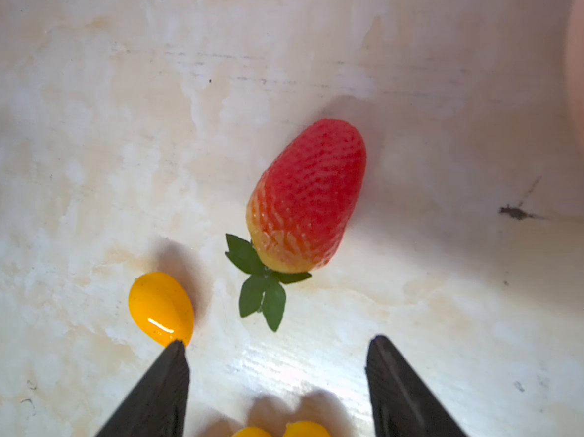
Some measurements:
**What lateral and vertical jog brings the TCP onto the line toward the strawberry at <301, 204>? [inches] A rough figure will do. Spell it out.**
right by zero inches, up by one inch

**Find the distance between the strawberry at <301, 204> and the camera. [inches] A rough figure will do. Spell it out.**
five inches

**I want to know the distance between the gripper fingertips and the yellow-orange tomato at <159, 303>. [inches] A rough figure will do. Spell it out.**
three inches

